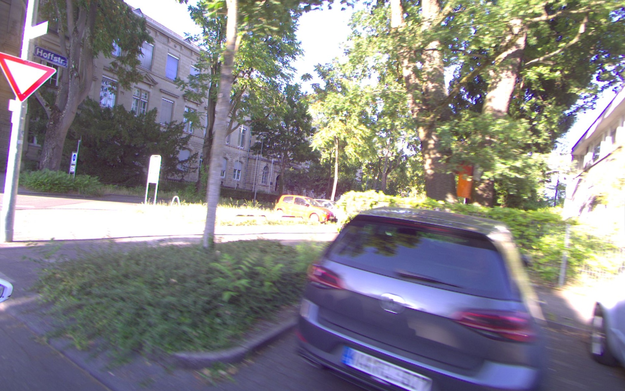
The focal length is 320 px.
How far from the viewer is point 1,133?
24.0 metres

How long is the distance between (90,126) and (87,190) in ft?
20.8

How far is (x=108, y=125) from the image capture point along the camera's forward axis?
2263 cm

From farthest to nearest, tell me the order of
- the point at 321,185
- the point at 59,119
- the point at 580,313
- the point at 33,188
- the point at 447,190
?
the point at 321,185 > the point at 59,119 > the point at 33,188 > the point at 447,190 > the point at 580,313

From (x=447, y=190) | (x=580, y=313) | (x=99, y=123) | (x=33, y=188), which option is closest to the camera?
(x=580, y=313)

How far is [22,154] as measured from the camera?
992 inches

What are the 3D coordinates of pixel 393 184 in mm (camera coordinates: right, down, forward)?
(16161, -3827, 65462)

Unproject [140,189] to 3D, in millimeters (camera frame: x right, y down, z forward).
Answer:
(-12373, -986, 22974)

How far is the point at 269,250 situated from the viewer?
5.91 m

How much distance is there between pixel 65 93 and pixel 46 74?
51.6 ft

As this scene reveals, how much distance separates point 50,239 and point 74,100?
1491 cm

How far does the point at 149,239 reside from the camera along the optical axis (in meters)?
7.40

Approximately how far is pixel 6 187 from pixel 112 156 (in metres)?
6.93

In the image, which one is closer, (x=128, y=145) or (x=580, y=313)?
(x=580, y=313)

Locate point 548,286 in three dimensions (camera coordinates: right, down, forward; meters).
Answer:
(4.76, 1.60, 6.52)

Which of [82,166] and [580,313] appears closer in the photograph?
[580,313]

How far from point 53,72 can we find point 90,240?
3.21m

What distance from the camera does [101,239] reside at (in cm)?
692

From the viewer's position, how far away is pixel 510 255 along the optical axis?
2.08 m

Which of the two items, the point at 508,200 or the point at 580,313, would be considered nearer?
the point at 580,313

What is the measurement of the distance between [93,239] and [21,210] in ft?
19.6

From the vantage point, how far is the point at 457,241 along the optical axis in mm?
2114

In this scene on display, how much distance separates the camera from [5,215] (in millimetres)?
8929
